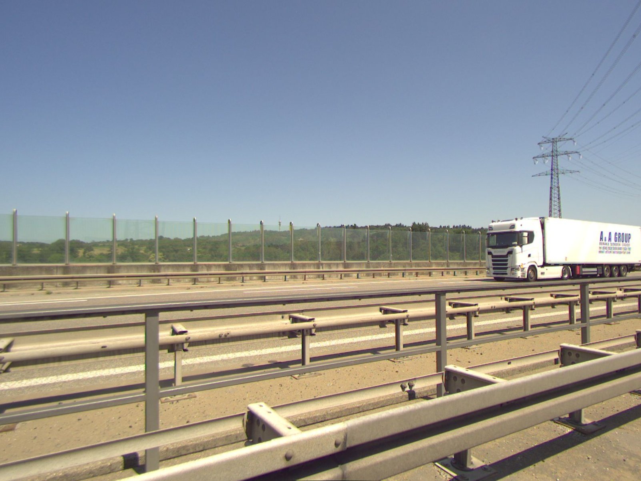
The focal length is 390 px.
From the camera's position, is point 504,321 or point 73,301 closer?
point 504,321

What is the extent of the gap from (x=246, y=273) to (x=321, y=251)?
5.54 meters

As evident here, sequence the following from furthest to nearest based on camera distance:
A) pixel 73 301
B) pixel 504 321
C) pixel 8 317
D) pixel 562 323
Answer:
pixel 73 301, pixel 8 317, pixel 504 321, pixel 562 323

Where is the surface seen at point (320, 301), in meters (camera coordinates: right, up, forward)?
(0.02, -1.85, 12.48)

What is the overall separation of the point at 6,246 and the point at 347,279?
56.0 feet

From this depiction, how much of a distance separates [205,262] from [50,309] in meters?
11.5

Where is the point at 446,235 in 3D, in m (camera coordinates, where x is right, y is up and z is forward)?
(10.45, 0.40, 32.25)

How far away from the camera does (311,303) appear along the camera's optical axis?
12.1m

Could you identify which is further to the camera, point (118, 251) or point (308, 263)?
point (308, 263)

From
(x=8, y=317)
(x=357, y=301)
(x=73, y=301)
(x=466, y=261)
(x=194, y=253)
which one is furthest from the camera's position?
(x=466, y=261)

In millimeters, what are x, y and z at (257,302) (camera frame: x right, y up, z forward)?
(-1947, -1852, 12231)

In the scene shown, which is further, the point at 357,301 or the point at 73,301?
the point at 73,301

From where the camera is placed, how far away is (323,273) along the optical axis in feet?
84.2

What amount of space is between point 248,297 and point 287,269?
33.4 feet

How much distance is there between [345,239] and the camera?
27376 millimetres

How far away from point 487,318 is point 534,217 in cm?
1945

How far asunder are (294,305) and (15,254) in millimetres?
15221

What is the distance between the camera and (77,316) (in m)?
9.93

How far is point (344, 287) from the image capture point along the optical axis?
18.0m

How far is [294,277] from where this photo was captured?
80.5ft

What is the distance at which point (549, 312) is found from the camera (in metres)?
9.36

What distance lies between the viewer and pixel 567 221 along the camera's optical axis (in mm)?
26217

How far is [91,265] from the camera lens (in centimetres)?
2012
